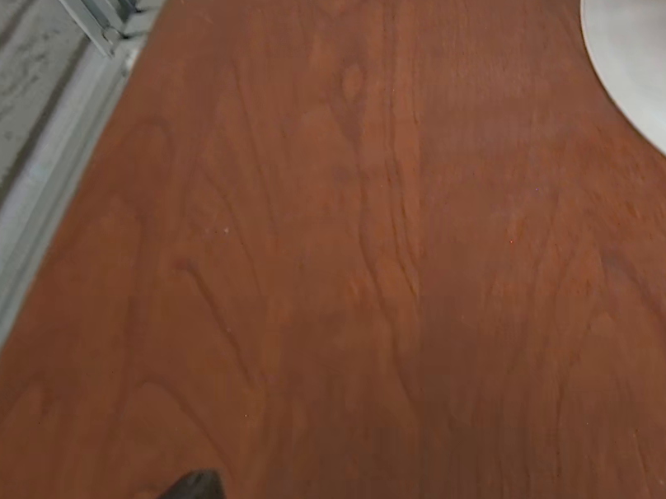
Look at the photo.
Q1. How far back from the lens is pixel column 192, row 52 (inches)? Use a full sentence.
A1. Pixel column 192, row 52 has a depth from the camera of 14.2 inches.

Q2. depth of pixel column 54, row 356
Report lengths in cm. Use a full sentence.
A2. The estimated depth of pixel column 54, row 356 from the camera is 27.7 centimetres.

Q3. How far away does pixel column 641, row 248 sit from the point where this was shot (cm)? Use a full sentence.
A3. The camera sees pixel column 641, row 248 at a depth of 19.4 centimetres.

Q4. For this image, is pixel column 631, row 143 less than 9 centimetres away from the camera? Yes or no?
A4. No.

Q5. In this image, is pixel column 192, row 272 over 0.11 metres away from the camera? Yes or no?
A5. Yes.

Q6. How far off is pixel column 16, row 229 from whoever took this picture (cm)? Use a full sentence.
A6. Relative to the camera, pixel column 16, row 229 sits at a depth of 40.0 centimetres.

